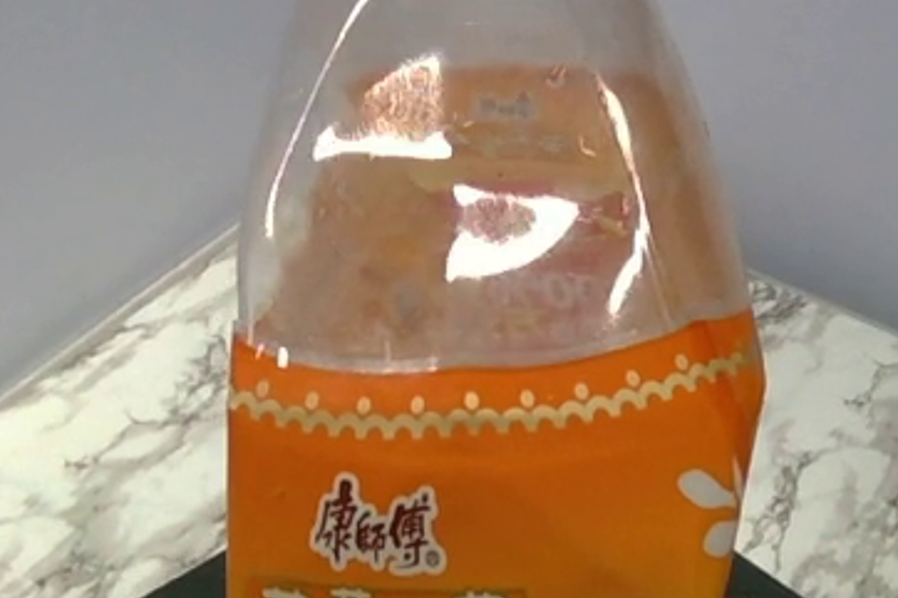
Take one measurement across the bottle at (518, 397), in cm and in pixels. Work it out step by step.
Physical span ~ 4.0 cm
Edges: (231, 397), (760, 397)
Span in pixels = 760 - 231 = 529 px
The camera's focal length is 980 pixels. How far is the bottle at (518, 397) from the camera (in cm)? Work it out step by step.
Depth = focal length * physical span / span in pixels = 980 * 4.0 / 529 = 7.4 cm
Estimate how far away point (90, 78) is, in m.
0.672
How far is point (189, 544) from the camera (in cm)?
63.1
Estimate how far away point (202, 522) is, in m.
0.643
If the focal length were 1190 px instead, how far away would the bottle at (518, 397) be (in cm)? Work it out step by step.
Depth = focal length * physical span / span in pixels = 1190 * 4.0 / 529 = 9.0 cm
